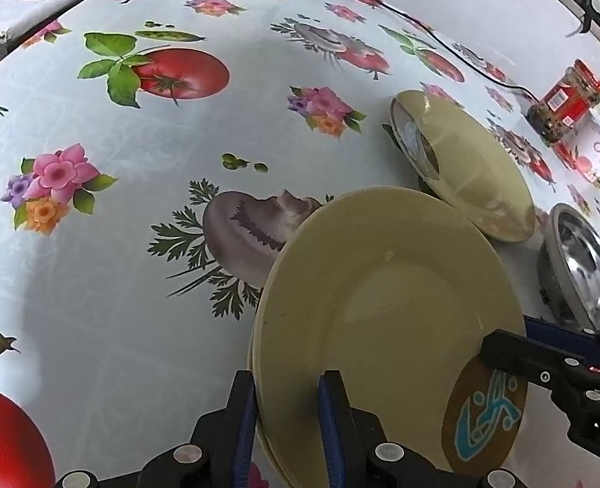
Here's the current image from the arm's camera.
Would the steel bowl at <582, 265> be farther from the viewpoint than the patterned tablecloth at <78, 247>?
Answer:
yes
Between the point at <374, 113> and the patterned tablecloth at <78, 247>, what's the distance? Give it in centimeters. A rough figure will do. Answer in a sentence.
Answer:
As the crow flies, the point at <374, 113> to the patterned tablecloth at <78, 247> is 23 cm.
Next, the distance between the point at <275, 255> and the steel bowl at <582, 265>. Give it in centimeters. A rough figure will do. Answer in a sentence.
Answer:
Between the point at <275, 255> and the steel bowl at <582, 265>, the distance is 29 cm.
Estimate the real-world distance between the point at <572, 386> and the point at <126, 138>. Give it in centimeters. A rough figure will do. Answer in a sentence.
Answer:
From the point at <572, 386> to the point at <126, 138> it is 24 cm.
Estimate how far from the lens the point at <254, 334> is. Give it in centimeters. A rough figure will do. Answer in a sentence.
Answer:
The estimated depth of the point at <254, 334> from the camera is 12 cm.
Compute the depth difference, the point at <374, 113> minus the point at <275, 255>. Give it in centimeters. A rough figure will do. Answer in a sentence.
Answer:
The depth offset of the point at <374, 113> relative to the point at <275, 255> is 10 cm.
